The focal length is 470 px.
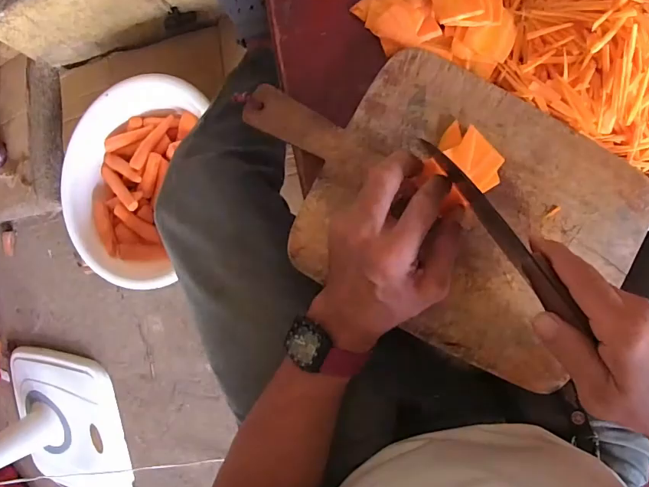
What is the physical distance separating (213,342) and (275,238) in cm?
12.3

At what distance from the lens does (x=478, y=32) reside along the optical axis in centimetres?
39.4

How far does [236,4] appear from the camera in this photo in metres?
0.712

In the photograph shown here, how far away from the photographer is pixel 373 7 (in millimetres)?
416

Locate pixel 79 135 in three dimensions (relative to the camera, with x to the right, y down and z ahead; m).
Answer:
(-0.481, -0.190, 0.795)

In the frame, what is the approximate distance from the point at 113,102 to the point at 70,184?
0.565ft

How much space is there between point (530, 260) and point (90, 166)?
2.723 feet

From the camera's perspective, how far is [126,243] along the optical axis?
2.775 ft

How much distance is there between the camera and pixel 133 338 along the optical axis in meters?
0.965

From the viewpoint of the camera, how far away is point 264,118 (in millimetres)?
434

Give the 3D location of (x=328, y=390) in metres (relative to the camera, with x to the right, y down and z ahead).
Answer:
(0.000, 0.122, 0.378)

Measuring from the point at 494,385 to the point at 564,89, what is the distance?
30.0cm

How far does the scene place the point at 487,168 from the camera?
377 millimetres

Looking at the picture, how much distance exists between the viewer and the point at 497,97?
38.8cm

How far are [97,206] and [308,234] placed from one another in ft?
2.009

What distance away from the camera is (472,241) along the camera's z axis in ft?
1.297

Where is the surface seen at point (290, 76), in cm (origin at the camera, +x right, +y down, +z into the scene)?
(-3.8, -16.2, 44.3)
